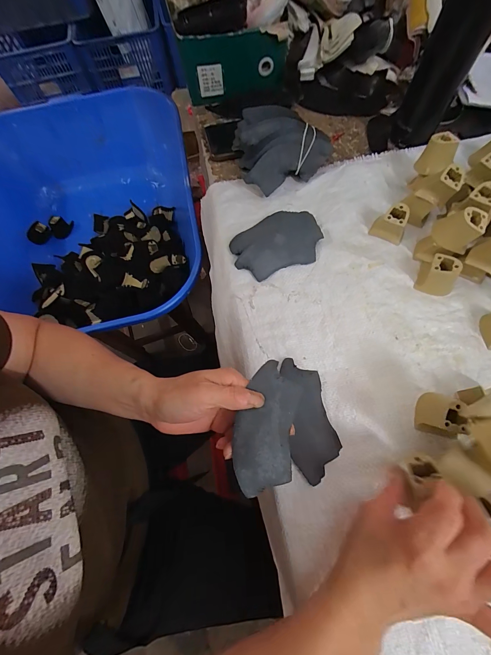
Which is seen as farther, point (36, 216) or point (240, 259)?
point (36, 216)

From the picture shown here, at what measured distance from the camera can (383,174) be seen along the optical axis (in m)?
0.438

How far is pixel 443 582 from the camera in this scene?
0.623ft

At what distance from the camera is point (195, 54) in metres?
0.456

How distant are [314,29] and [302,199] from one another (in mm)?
384

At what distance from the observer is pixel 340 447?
11.97 inches

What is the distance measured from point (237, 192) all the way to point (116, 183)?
510 mm

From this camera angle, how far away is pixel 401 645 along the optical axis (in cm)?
24.7

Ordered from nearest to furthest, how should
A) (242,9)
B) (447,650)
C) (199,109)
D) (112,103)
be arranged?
(447,650)
(242,9)
(199,109)
(112,103)

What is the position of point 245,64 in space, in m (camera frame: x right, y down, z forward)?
(0.000, -0.451, 0.485)

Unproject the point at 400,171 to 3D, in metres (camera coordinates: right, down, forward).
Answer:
(0.238, -0.240, 0.436)

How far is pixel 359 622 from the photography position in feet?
0.662

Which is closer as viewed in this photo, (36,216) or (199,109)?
(199,109)

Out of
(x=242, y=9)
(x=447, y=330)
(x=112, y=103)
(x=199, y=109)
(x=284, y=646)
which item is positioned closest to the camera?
(x=284, y=646)

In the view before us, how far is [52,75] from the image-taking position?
1.342 m

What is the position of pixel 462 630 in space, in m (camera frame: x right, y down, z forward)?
(0.190, 0.266, 0.248)

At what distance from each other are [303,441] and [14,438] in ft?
0.827

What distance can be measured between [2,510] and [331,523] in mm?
275

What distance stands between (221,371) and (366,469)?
0.609ft

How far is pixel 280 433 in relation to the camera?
24.3cm

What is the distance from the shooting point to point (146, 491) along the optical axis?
1.210 feet

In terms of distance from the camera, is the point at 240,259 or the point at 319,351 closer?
the point at 319,351

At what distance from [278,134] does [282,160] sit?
32 millimetres
